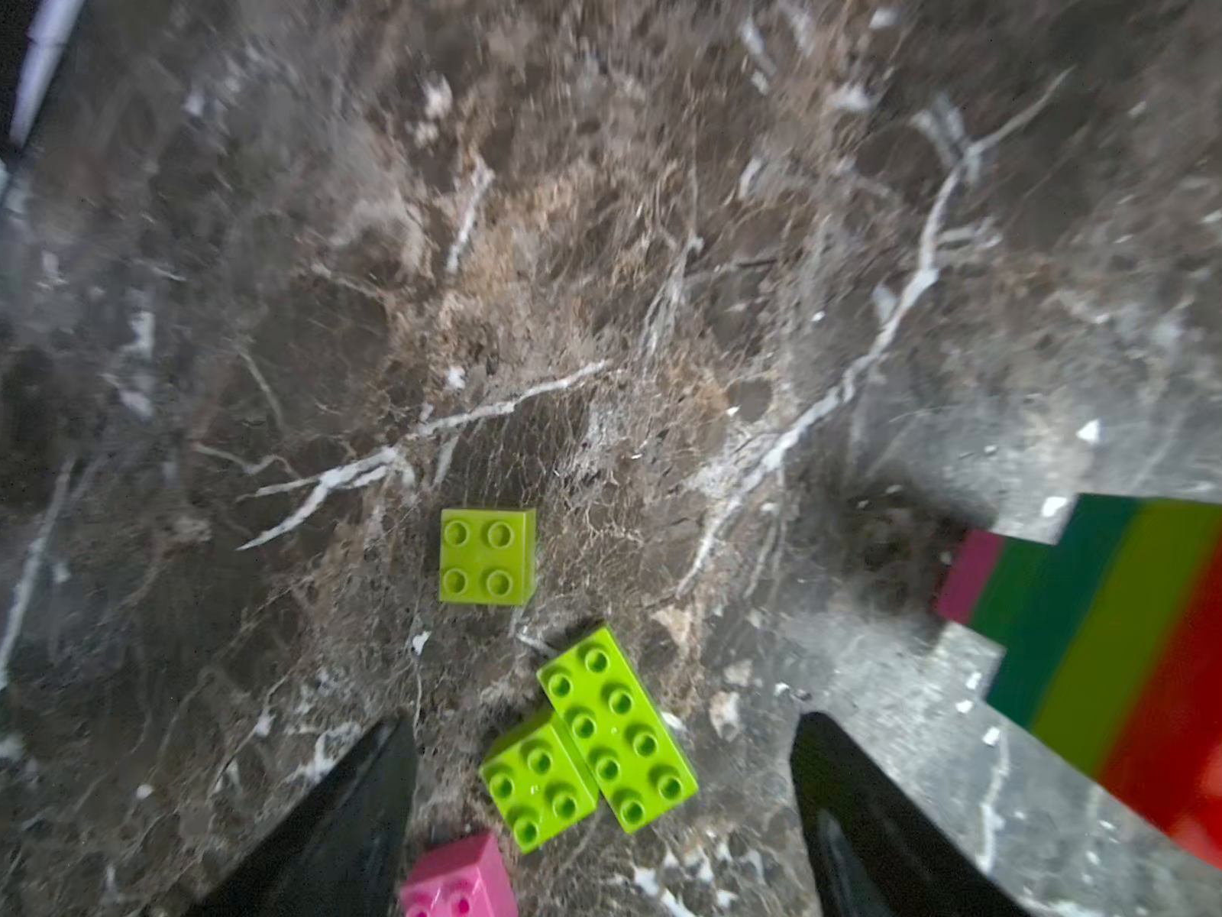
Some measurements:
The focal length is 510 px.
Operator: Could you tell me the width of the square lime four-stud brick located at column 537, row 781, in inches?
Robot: approx. 1.2 in
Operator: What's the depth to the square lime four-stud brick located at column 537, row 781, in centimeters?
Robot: approx. 18.2 cm
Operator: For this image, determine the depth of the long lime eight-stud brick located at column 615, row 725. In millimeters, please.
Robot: approx. 189 mm
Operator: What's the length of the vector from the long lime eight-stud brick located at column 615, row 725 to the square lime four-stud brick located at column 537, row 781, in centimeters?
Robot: approx. 3.2 cm
